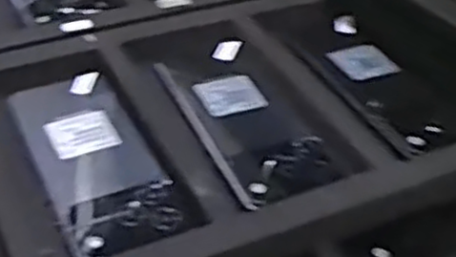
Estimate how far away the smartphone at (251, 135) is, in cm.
51.5
